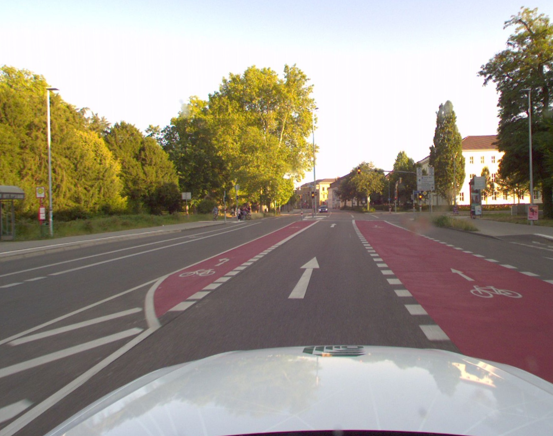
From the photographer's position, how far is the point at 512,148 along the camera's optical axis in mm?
27212

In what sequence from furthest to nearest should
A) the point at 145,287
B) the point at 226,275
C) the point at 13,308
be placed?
1. the point at 226,275
2. the point at 145,287
3. the point at 13,308

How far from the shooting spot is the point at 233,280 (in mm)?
7660

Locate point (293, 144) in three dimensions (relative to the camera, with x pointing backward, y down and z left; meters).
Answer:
(-74.69, -14.63, -3.93)

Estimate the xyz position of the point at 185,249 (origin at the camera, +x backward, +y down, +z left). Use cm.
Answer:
(-1441, 114, 325)

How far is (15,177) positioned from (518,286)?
161 ft

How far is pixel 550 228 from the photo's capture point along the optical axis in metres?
18.2

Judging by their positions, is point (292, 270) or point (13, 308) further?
point (292, 270)

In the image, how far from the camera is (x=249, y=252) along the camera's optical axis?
12291 millimetres

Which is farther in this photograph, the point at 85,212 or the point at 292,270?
the point at 85,212

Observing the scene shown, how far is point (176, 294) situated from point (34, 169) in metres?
47.8

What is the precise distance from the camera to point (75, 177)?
167ft

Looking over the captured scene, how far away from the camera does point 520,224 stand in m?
22.0

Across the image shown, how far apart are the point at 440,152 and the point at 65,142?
60.7 m

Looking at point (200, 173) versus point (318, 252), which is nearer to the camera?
point (318, 252)

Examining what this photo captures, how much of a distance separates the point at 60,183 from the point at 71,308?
156 ft

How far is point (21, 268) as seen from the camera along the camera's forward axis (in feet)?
39.4

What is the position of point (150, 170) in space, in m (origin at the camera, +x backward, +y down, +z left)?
(-61.02, -7.38, 19.00)

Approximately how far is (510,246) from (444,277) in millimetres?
7054

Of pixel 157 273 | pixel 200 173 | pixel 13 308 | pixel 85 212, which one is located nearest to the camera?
pixel 13 308

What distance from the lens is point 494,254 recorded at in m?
10.4

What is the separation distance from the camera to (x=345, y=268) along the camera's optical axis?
855 cm

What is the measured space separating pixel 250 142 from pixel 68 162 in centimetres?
2869
